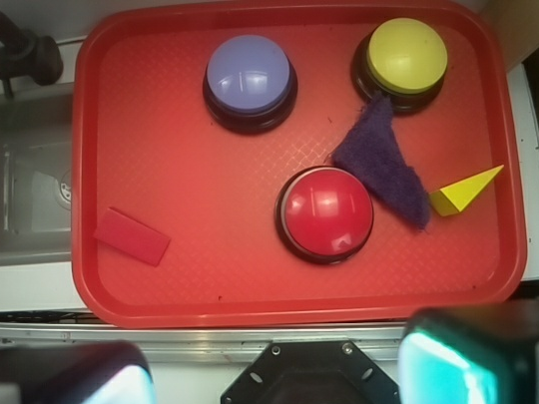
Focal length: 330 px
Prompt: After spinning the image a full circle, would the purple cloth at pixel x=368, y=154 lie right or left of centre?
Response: right

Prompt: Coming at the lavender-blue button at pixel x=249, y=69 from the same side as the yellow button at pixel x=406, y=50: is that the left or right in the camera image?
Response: right

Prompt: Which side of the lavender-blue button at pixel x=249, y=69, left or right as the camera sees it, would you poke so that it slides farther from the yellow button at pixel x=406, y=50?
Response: right

